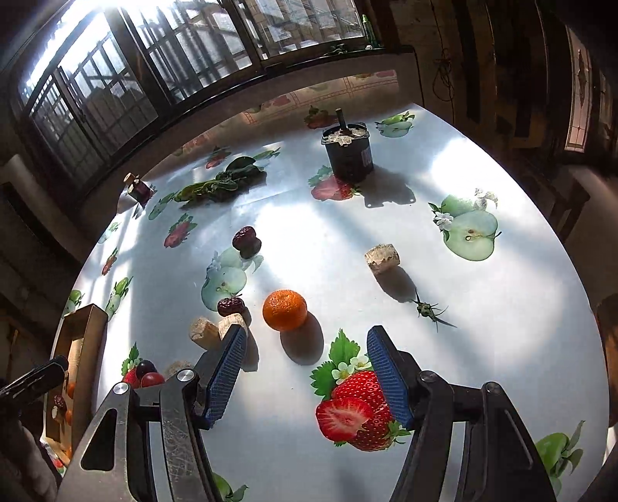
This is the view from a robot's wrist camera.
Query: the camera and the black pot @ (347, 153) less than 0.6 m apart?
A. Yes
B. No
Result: A
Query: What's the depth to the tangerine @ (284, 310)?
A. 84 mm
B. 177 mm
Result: B
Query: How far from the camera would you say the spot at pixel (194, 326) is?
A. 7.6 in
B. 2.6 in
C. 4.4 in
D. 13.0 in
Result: A
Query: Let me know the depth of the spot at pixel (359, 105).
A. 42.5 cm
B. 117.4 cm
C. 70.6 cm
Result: A
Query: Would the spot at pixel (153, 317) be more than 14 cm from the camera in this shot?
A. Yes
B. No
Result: A
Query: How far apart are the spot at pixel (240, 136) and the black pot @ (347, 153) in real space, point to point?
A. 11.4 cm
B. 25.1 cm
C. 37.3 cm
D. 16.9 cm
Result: C
